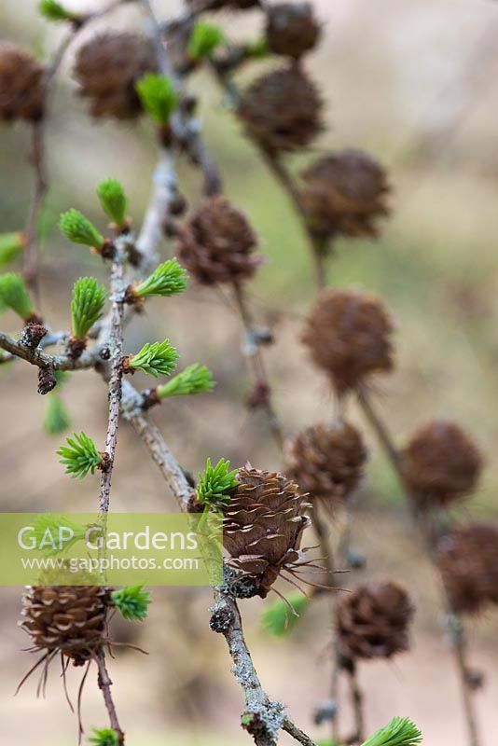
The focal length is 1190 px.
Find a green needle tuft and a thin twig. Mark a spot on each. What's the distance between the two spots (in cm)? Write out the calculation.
Green needle tuft: pixel (86, 305), depth ≈ 28.9 cm
Thin twig: pixel (114, 373), depth ≈ 26.3 cm
Difference across the image ≈ 1.9 cm
Depth difference = 28.9 - 26.3 = 2.6 cm
Straight-line distance = √(difference across the image² + depth difference²) = √(1.9² + 2.6²) = 3.2 cm
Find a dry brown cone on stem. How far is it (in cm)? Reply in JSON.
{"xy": [265, 527], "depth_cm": 26.8}
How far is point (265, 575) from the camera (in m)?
0.27
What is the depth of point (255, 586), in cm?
26.8
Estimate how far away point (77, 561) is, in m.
0.26
